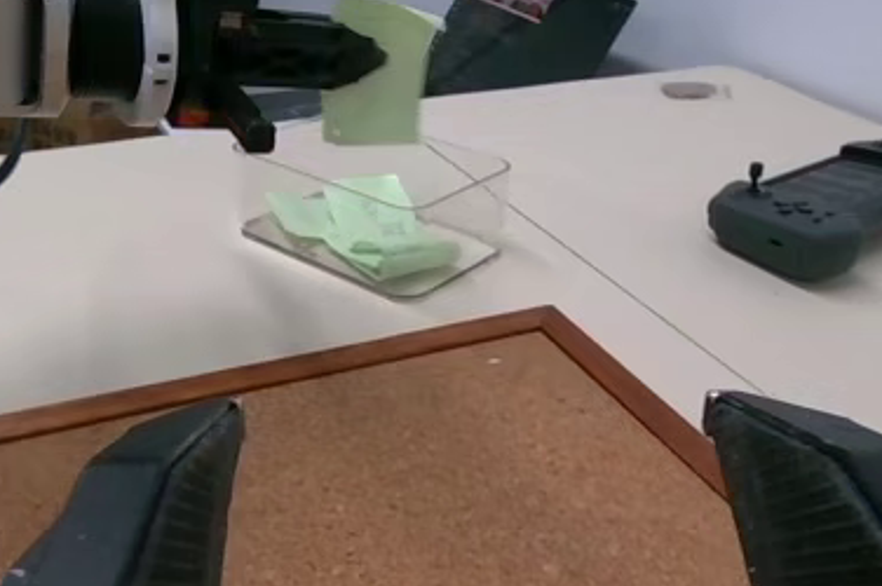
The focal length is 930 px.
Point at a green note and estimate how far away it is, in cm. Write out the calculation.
Position in the image: (378, 108)
Edge pixels: (362, 144), (391, 4)
Apparent size = sqrt((391 - 362)^2 + (144 - 4)^2) = 143 px
True size: about 6.2 cm
Depth = focal length * true size / apparent size = 930 * 6.2 / 143 = 40.3 cm
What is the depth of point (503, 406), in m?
0.40
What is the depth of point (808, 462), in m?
0.08
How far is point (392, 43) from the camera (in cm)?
37.6
